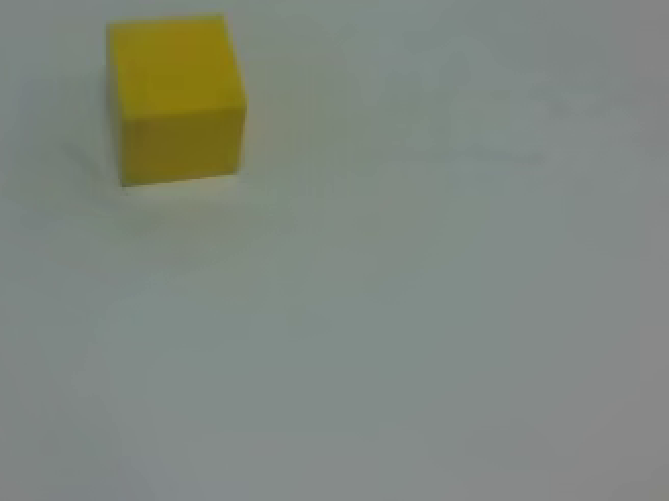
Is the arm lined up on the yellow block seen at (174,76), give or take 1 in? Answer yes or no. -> no
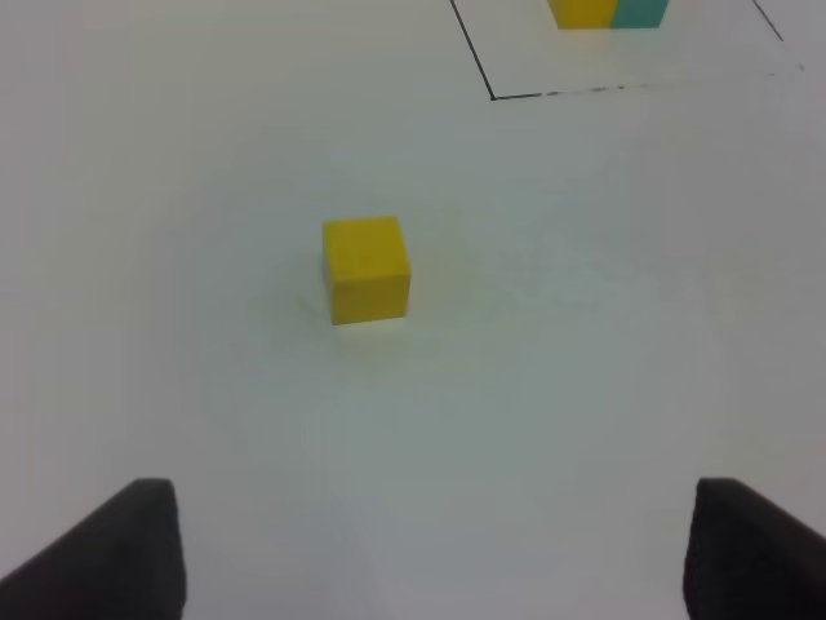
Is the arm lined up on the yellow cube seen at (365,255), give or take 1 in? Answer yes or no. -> no
